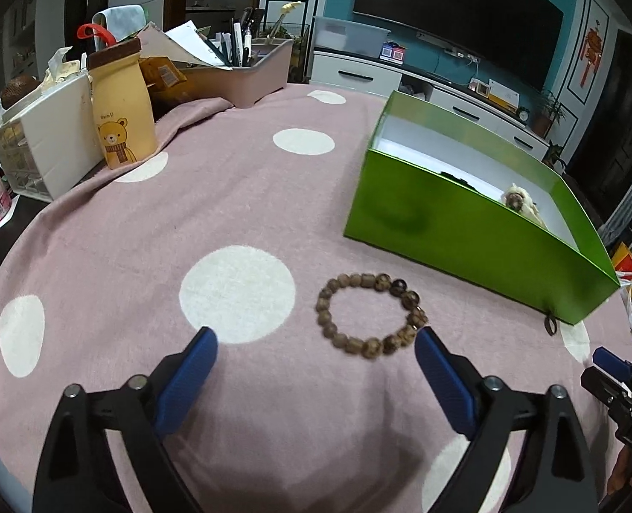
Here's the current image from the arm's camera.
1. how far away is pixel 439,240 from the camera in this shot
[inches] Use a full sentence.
Pixel 439,240 is at a depth of 6.6 in.
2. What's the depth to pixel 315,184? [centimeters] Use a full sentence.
From the lens, pixel 315,184 is about 23.2 cm away.
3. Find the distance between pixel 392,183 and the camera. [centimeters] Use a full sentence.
Measured from the camera, pixel 392,183 is 14.9 cm away.
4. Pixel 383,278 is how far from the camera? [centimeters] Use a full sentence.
Seen from the camera, pixel 383,278 lies at a depth of 16.8 cm.
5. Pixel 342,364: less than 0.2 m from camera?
yes
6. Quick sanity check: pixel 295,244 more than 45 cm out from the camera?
no
